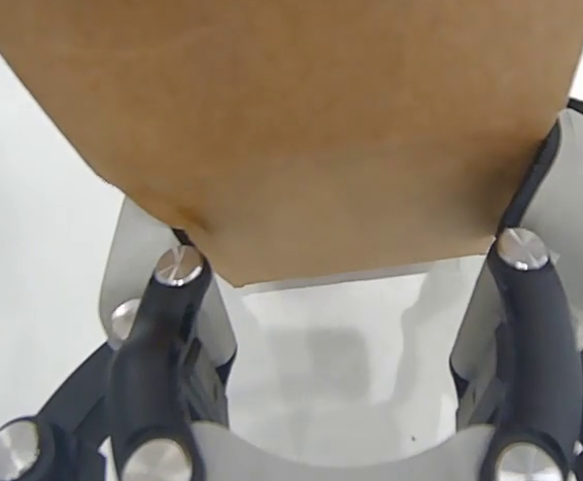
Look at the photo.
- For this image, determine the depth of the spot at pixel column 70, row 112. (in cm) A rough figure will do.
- The spot at pixel column 70, row 112 has a depth from the camera of 7 centimetres.
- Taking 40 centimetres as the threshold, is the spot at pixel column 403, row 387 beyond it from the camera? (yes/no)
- no
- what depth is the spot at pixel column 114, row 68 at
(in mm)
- The depth of the spot at pixel column 114, row 68 is 63 millimetres.
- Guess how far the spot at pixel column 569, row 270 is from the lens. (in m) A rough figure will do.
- The camera sees the spot at pixel column 569, row 270 at a depth of 0.08 metres.
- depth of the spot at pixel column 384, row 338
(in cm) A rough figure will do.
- From the lens, the spot at pixel column 384, row 338 is about 18 centimetres away.
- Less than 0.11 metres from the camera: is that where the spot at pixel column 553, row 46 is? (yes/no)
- yes
